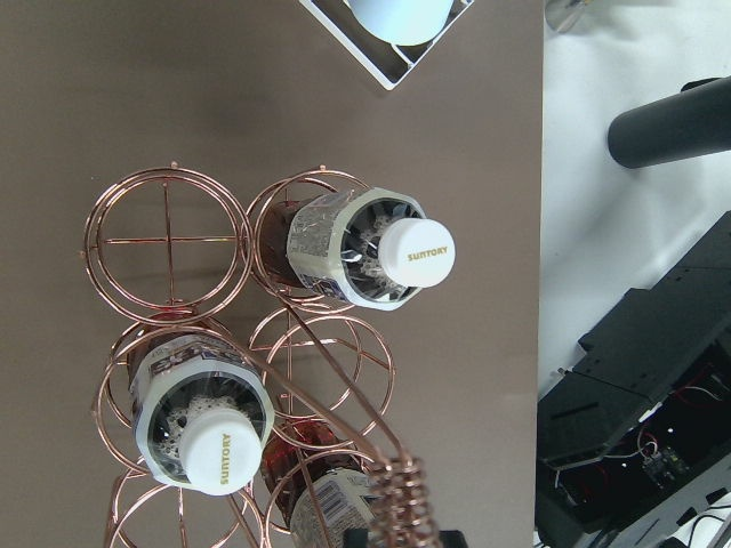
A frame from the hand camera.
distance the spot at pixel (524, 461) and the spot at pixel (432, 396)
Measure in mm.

121 mm

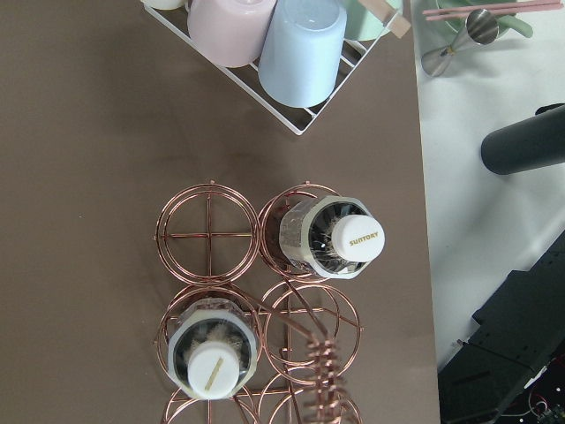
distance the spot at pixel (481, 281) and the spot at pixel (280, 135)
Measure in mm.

381 mm

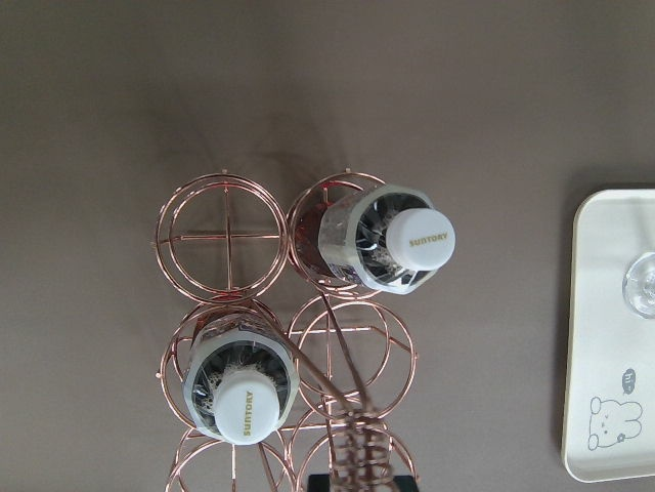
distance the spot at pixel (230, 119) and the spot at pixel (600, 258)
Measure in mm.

388 mm

